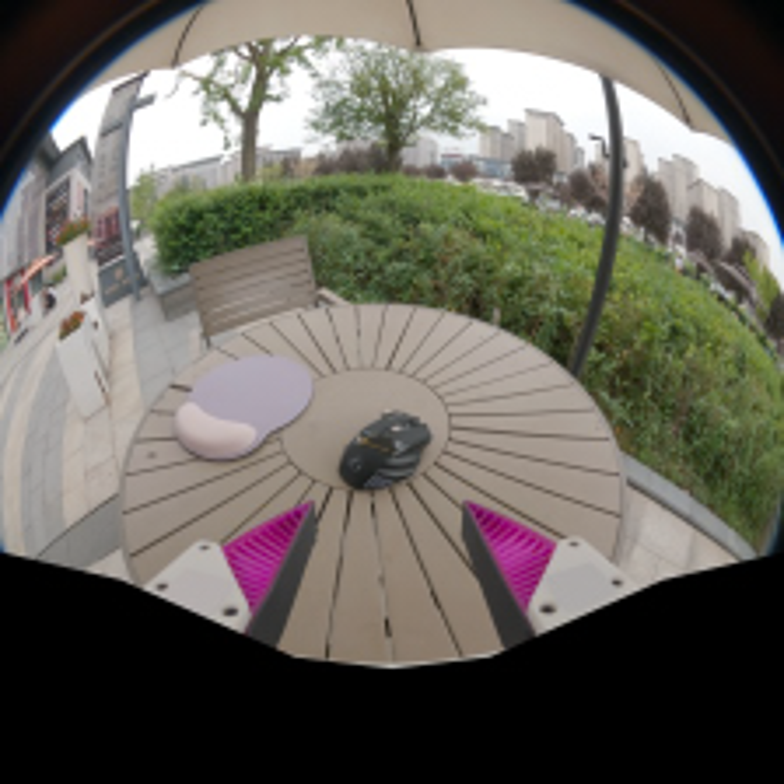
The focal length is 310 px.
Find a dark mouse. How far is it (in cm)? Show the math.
Location: (386, 453)
Opposite edges: (356, 438), (415, 467)
Size in pixels = sqrt((415 - 356)**2 + (467 - 438)**2) = 66 px
Physical size ~ 8.0 cm
Depth = focal length * physical size / size in pixels = 310 * 8.0 / 66 = 37.6 cm
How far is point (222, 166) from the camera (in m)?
3.15
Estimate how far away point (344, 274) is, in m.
2.44
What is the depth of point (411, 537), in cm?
30.8
